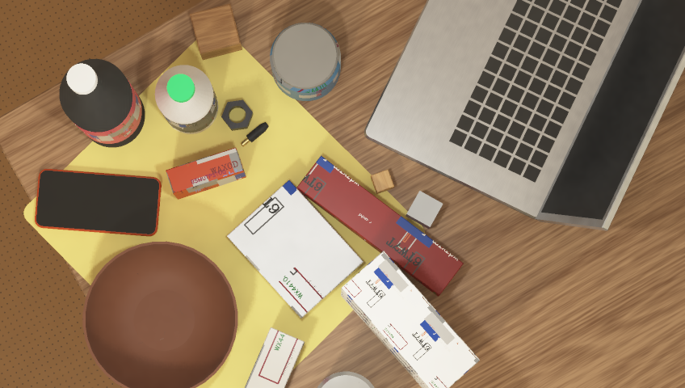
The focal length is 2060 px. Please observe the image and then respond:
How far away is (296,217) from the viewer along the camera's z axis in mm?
2374

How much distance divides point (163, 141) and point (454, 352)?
18.12 inches

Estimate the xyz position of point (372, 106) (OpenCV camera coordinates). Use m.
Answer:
(0.036, -0.103, 2.414)

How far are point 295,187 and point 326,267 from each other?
99 mm

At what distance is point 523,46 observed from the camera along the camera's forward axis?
2408 millimetres

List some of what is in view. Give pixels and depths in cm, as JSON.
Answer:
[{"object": "box", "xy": [295, 249], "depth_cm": 237.1}, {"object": "phone", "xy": [98, 202], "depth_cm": 239.4}]

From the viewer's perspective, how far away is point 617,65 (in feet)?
7.802

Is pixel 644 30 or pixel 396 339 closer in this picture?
pixel 396 339

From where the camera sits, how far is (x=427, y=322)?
2.184 m

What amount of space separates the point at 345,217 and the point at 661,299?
1.253 ft

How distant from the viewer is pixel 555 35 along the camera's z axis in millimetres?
2410

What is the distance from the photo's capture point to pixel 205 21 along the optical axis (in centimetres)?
237.3

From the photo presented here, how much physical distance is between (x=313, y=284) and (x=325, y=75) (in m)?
0.242

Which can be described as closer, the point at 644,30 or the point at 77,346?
the point at 644,30

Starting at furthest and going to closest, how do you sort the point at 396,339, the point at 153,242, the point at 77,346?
the point at 77,346 > the point at 153,242 > the point at 396,339

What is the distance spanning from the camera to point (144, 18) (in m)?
3.130

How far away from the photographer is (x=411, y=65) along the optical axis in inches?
94.76

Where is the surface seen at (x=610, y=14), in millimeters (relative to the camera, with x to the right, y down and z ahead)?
(314, -211, 2412)
